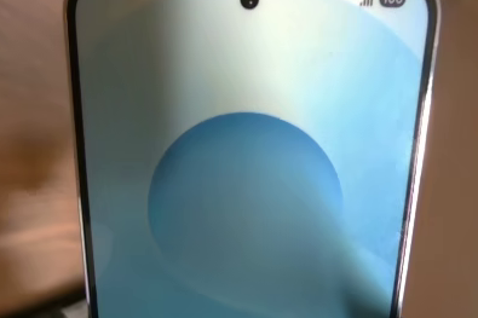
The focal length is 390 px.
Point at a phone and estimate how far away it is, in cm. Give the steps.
Location: (249, 85)
Opposite edges: (80, 201), (414, 201)
Apparent size = 414 − 80 = 334 px
Physical size ≈ 7.1 cm
Distance = focal length × physical size / apparent size = 390 × 7.1 / 334 = 8.3 cm
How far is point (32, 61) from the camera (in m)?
0.252
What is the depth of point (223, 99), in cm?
7.9
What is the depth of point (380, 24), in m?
0.075
